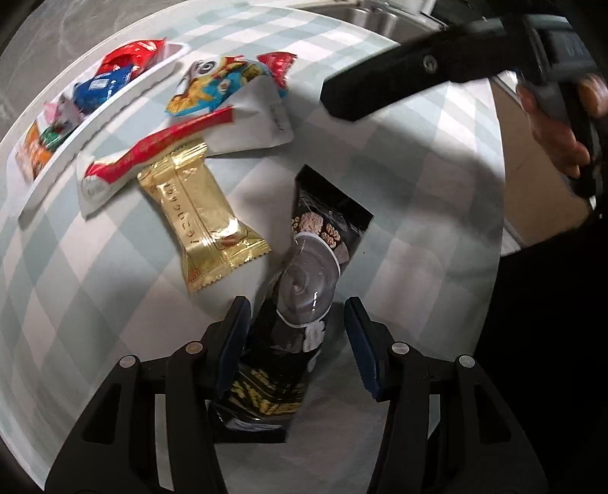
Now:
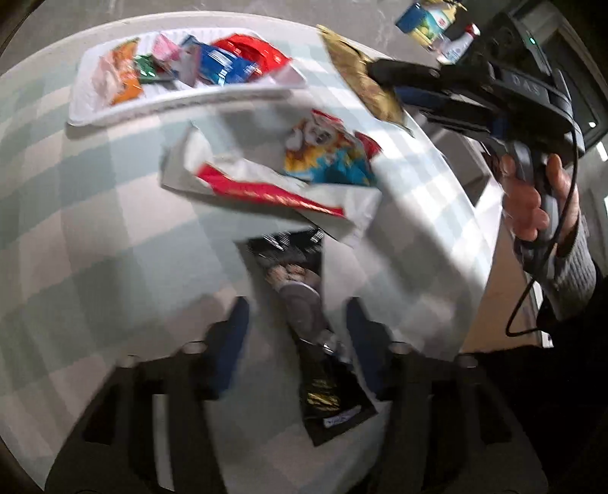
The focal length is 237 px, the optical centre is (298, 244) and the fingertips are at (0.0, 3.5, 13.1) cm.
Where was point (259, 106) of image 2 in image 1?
[154, 94]
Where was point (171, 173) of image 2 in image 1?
[82, 199]
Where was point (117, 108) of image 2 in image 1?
[36, 181]
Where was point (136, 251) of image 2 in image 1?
[84, 287]
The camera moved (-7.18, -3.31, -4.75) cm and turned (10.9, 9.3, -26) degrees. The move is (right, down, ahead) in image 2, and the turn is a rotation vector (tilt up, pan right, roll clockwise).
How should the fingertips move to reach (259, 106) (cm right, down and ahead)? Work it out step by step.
Match in image 1: (154, 94)
Lens distortion: too large to triangulate
Depth: about 26.0 cm
Right of the camera: about -4.9 cm
Down from the camera: about -17.4 cm
From the fingertips = (right, down, depth) - fingertips = (-4.9, -17.4, 26.0) - (0.0, 3.5, 13.1) = (-4.9, -20.9, 12.9) cm
Between the fingers? no
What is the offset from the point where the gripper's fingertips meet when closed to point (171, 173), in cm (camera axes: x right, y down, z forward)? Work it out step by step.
Match in image 1: (82, 199)
Lens distortion: too large to triangulate
Depth: about 16.7 cm
Right of the camera: about -10.3 cm
Down from the camera: about -5.8 cm
From the fingertips = (right, down, depth) - fingertips = (-10.3, -5.8, 16.7) - (0.0, 3.5, 13.1) = (-10.3, -9.3, 3.6) cm
Between the fingers? no
